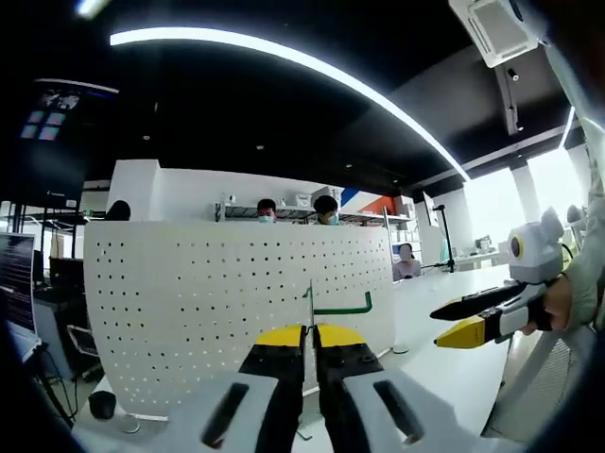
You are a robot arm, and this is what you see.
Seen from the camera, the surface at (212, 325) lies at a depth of 272 mm.
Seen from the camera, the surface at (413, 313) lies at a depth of 763 mm.
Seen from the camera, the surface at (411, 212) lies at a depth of 4491 mm.
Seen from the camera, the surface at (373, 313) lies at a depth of 467 mm.
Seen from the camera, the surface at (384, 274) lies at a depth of 514 mm.
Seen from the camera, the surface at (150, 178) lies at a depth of 2024 mm.
